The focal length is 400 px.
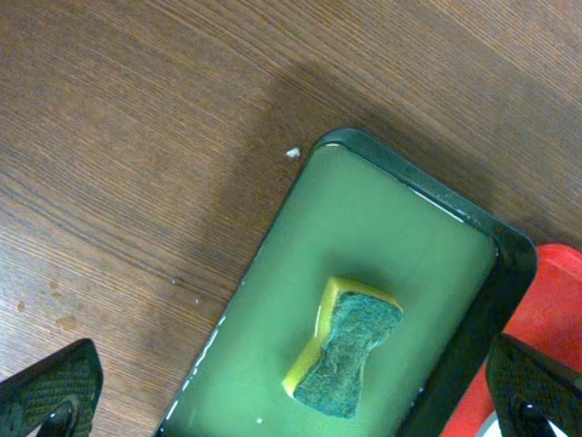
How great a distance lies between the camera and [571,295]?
33.2 cm

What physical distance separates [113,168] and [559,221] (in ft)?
1.157

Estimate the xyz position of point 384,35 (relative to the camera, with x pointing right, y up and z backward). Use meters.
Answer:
(0.069, 0.133, -0.285)

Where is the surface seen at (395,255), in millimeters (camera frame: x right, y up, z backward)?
(81, -28, -302)

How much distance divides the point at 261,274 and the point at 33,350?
0.166m

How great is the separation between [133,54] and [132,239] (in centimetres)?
12.5

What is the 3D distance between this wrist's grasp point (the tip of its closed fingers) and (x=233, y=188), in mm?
199

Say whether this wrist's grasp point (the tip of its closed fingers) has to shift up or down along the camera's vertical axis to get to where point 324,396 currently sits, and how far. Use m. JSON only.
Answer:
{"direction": "down", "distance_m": 0.093}

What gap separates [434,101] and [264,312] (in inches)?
8.03

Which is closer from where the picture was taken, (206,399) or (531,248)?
(531,248)

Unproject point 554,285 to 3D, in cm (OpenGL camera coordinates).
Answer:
(22.4, -5.7, -32.8)

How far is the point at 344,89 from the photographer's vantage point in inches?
11.22

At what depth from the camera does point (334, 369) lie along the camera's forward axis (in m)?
0.280

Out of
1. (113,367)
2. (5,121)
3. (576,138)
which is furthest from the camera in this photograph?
(576,138)

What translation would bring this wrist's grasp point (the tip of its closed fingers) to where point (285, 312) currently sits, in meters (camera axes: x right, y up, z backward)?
(-0.005, -0.037, -0.200)

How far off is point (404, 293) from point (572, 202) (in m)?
0.166

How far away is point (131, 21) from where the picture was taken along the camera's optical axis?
0.851 ft

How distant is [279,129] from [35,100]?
0.526 feet

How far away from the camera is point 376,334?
0.926ft

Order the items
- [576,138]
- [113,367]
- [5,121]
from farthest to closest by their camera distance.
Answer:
1. [576,138]
2. [113,367]
3. [5,121]

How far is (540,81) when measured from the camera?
30.7 cm

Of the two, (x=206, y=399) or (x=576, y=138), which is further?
(x=576, y=138)

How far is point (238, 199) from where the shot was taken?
0.929 feet

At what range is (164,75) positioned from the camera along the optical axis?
0.266m

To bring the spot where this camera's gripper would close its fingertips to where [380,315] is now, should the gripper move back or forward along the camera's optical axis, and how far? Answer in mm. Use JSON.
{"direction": "forward", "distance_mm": 186}

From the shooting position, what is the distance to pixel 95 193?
0.879ft

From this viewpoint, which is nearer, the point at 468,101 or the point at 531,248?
the point at 531,248
